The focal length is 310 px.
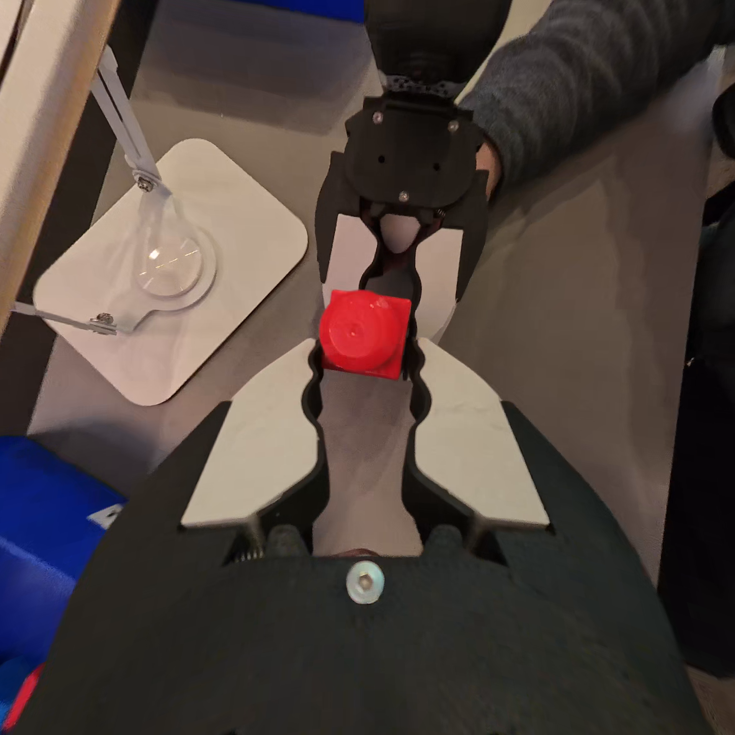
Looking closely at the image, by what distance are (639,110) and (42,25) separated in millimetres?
432

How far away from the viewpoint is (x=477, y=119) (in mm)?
221

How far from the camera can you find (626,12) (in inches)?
8.62

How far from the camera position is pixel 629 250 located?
291 mm

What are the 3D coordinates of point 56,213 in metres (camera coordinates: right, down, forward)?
(-0.299, -0.149, 0.297)

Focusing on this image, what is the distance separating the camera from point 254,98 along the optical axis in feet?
1.004

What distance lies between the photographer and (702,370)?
0.292 m

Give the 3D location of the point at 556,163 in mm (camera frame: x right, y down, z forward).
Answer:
(175, -190, 287)

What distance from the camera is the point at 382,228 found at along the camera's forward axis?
19.8 cm

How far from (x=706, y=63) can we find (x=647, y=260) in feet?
0.691

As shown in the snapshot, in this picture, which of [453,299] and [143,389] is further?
[143,389]

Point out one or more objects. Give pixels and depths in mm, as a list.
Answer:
- top red plastic block (364,336): 98 mm
- grey knitted sleeve (588,87): 234 mm

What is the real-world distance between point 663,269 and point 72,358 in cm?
55.7

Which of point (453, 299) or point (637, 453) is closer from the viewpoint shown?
point (453, 299)

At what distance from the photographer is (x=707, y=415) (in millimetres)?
297

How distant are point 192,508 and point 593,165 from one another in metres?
0.413

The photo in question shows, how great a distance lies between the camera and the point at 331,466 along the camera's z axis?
276mm

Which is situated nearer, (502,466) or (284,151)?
(502,466)
